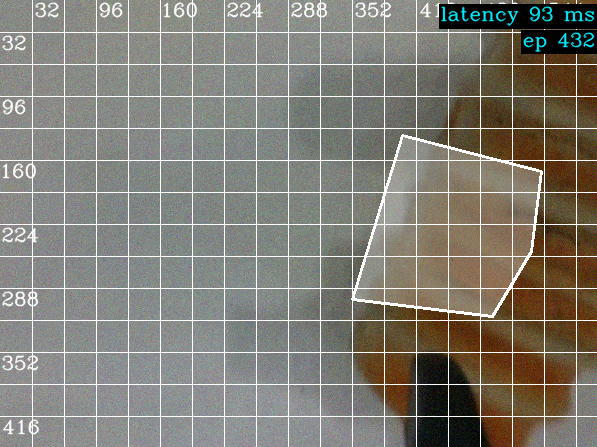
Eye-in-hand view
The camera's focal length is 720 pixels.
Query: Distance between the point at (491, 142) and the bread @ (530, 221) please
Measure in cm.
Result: 2.2 centimetres.
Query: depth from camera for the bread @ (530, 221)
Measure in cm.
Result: 18.3 centimetres.
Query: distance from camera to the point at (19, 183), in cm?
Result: 25.1 centimetres.
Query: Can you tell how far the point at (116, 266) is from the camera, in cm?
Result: 24.8 centimetres.
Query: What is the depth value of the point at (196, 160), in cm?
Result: 23.9 centimetres.
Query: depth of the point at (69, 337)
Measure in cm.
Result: 25.4 centimetres.
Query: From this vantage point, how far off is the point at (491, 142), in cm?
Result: 18.6 centimetres.
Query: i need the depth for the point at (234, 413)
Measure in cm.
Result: 24.6 centimetres.
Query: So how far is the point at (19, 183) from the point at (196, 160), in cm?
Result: 6.4 centimetres.
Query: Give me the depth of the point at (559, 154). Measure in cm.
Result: 18.1 centimetres.
